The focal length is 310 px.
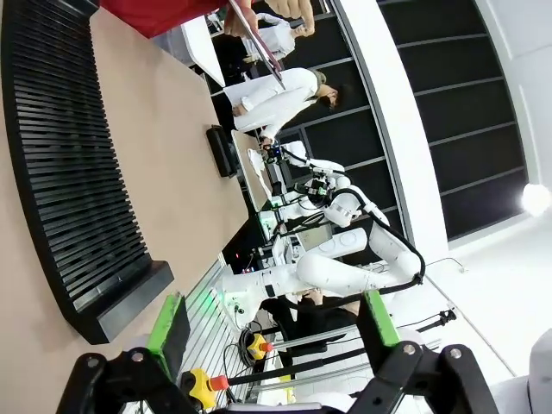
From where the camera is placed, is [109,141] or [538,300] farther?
[538,300]

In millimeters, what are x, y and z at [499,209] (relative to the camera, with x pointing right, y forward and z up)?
(4280, 4901, 50)

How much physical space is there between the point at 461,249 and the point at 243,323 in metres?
5.148

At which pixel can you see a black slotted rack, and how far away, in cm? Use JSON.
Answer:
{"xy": [68, 155], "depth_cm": 29.4}

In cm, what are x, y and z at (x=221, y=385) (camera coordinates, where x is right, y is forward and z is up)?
(-12.6, 64.0, -40.1)

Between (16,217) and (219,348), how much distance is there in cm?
80.9

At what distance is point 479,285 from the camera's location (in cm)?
372.2

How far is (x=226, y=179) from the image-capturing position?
1.067 meters

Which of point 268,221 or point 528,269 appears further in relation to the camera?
point 528,269

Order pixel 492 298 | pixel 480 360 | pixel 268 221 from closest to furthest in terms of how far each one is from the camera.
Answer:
pixel 268 221 < pixel 480 360 < pixel 492 298

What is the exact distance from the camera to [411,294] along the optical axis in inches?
174.05

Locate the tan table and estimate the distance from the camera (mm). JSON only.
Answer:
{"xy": [164, 138], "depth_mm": 635}

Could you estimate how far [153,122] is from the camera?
59.5 cm

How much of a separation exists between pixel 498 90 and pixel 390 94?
231.0 centimetres

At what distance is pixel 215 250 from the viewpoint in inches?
29.83

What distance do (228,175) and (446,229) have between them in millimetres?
5231

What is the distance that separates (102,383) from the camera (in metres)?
0.083

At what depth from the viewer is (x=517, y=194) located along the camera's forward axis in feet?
15.740

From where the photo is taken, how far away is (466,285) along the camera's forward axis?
391.0cm
